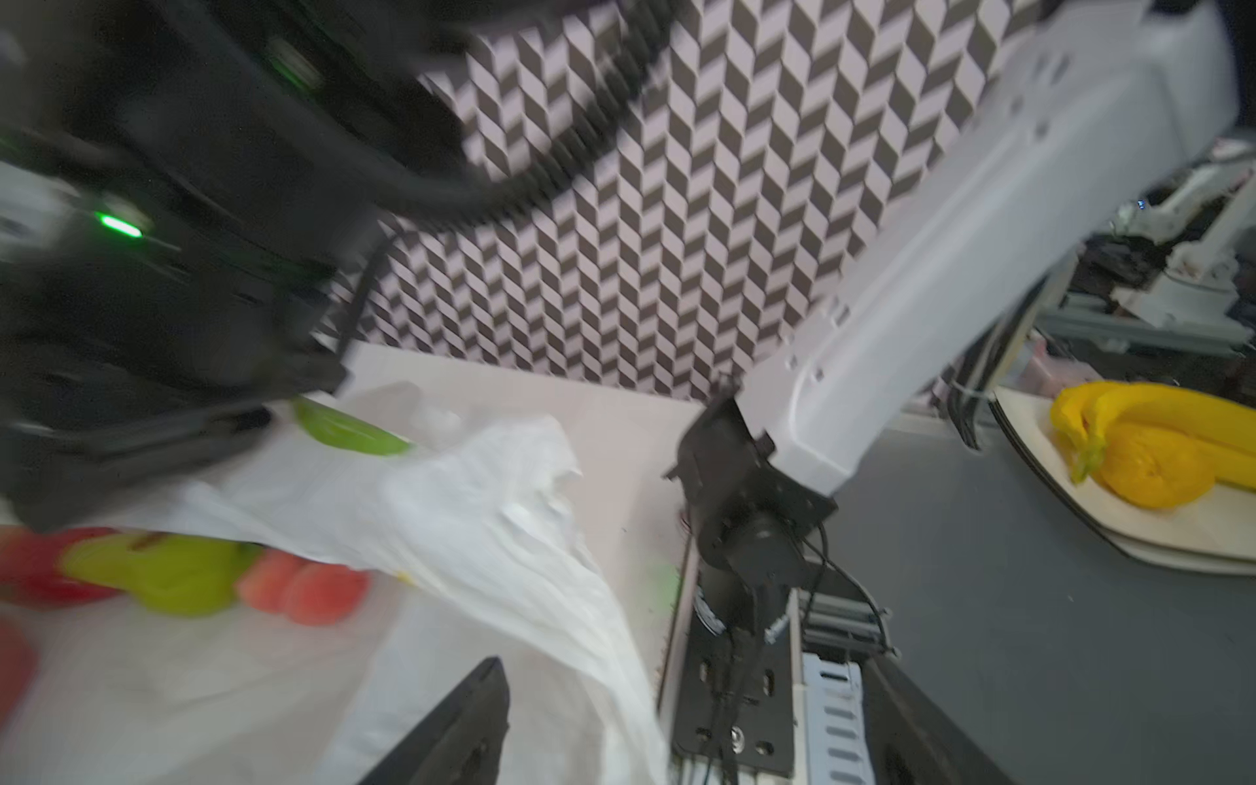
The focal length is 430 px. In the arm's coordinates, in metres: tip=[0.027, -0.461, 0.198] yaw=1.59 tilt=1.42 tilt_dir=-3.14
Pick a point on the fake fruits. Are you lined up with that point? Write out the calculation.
Fake fruits: at (177, 574)
Where the gripper would land if lowered straight down: below the image
Error right in the image ≈ -0.286 m
Error up in the image ≈ 0.123 m
Image right, in the arm's axes = (cos(yaw), sin(yaw)) = (cos(1.59), sin(1.59)) = (-0.019, 1.000)
Image up, in the arm's axes = (-sin(yaw), cos(yaw)) = (-1.000, -0.019)
Move = error right * image right + error up * image up = -0.286 * (-0.019, 1.000) + 0.123 * (-1.000, -0.019) = (-0.118, -0.288) m
Goal = tip + move = (0.027, -0.461) + (-0.118, -0.288) = (-0.091, -0.749) m
Length of the move = sqrt((-0.118)^2 + (-0.288)^2) = 0.311 m
Lined up (within 0.02 m)? 0.311 >= 0.02, so no
